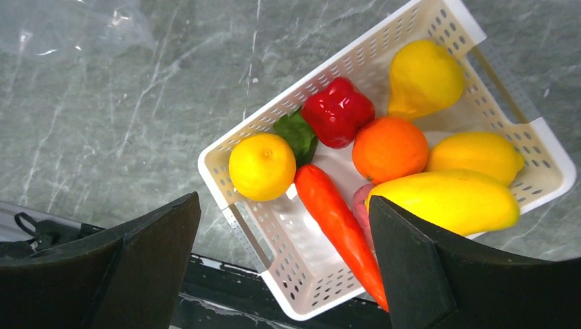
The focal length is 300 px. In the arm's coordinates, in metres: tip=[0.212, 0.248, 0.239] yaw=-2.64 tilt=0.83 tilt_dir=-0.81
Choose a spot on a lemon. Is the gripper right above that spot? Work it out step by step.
Lemon: at (261, 164)
Where the gripper would land: (342, 164)
Error right in the picture ≈ -0.073 m
Error up in the picture ≈ 0.006 m
Picture right, in the arm's axes = (cos(yaw), sin(yaw)) = (cos(-2.64), sin(-2.64)) = (-0.877, -0.481)
Picture up, in the arm's axes = (-sin(yaw), cos(yaw)) = (0.481, -0.877)
Move = error right × picture right + error up × picture up = -0.073 × (-0.877, -0.481) + 0.006 × (0.481, -0.877) = (0.067, 0.030) m
Goal = tip + move = (0.212, 0.248) + (0.067, 0.030) = (0.279, 0.278) m
Distance to move = √(0.067² + 0.030²) = 0.073 m
Lined up (within 0.02 m)? 0.073 ≥ 0.02, so no
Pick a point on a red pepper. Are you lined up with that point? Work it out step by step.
Red pepper: at (338, 111)
Where the gripper would land: (342, 164)
Error right in the picture ≈ 0.005 m
Error up in the picture ≈ 0.058 m
Picture right, in the arm's axes = (cos(yaw), sin(yaw)) = (cos(-2.64), sin(-2.64)) = (-0.877, -0.481)
Picture up, in the arm's axes = (-sin(yaw), cos(yaw)) = (0.481, -0.877)
Move = error right × picture right + error up × picture up = 0.005 × (-0.877, -0.481) + 0.058 × (0.481, -0.877) = (0.024, -0.053) m
Goal = tip + move = (0.212, 0.248) + (0.024, -0.053) = (0.236, 0.195) m
Distance to move = √(0.024² + (-0.053)²) = 0.058 m
Lined up (within 0.02 m)? 0.058 ≥ 0.02, so no
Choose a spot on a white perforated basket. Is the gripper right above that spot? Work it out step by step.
White perforated basket: at (311, 282)
Where the gripper would land: (342, 164)
Error right in the picture ≈ -0.034 m
Error up in the picture ≈ -0.147 m
Picture right, in the arm's axes = (cos(yaw), sin(yaw)) = (cos(-2.64), sin(-2.64)) = (-0.877, -0.481)
Picture up, in the arm's axes = (-sin(yaw), cos(yaw)) = (0.481, -0.877)
Move = error right × picture right + error up × picture up = -0.034 × (-0.877, -0.481) + (-0.147) × (0.481, -0.877) = (-0.041, 0.145) m
Goal = tip + move = (0.212, 0.248) + (-0.041, 0.145) = (0.171, 0.393) m
Distance to move = √((-0.041)² + 0.145²) = 0.151 m
Lined up (within 0.02 m)? 0.151 ≥ 0.02, so no
